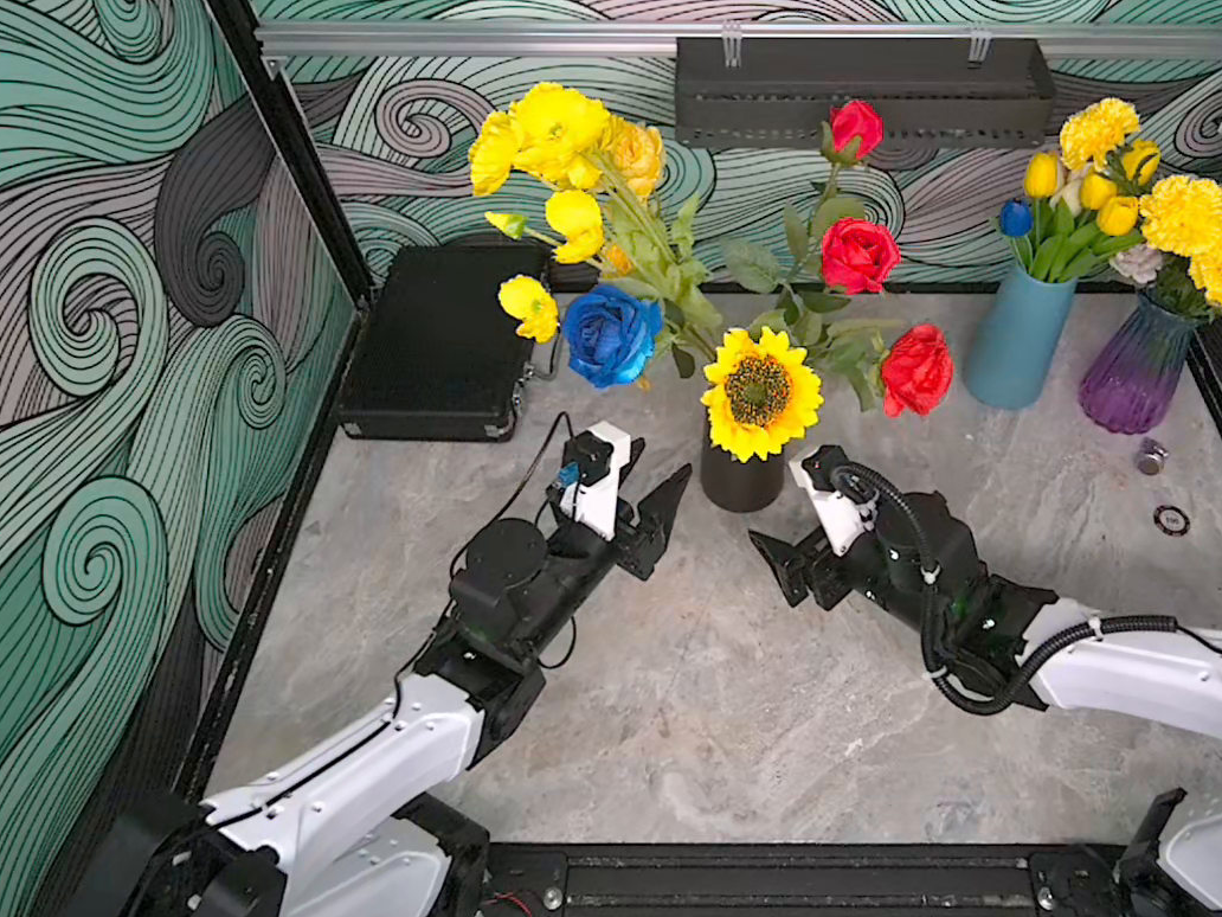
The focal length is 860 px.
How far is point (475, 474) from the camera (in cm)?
104.1
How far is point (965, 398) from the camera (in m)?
1.12
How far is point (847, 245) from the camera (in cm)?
62.4
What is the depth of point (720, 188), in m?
1.16
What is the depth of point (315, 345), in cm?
115.7
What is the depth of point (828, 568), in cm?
74.5
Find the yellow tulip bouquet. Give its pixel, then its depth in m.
(1056, 228), 0.893 m
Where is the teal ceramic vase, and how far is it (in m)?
(1013, 356), 1.024 m
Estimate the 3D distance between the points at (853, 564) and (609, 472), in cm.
22.7
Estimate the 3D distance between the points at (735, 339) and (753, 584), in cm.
41.9
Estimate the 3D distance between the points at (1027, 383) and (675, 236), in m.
0.56
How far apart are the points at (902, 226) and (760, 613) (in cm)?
58.1
